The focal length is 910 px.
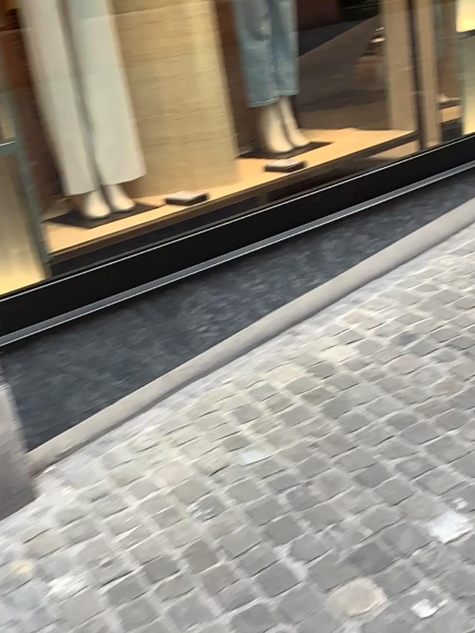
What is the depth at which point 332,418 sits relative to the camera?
105 inches

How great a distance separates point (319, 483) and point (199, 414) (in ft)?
1.89

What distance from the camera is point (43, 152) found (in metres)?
3.21

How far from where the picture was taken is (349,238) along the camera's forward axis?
11.2ft

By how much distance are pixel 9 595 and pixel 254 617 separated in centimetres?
64

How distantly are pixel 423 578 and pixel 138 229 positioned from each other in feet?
4.83

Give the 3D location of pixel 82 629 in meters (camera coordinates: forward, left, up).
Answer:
(2.07, 0.35, -0.71)

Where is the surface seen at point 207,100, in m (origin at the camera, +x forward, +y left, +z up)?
(3.50, 0.11, 0.81)

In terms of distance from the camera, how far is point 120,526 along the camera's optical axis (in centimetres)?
240

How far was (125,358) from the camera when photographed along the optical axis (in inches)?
113

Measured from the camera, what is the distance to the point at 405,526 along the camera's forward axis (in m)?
2.17

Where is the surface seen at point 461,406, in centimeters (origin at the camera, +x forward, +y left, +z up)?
(258, -64, -26)

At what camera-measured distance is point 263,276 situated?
3157 mm

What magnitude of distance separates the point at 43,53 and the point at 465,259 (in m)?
1.71

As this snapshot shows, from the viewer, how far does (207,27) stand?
3.43m

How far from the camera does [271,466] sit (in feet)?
8.26
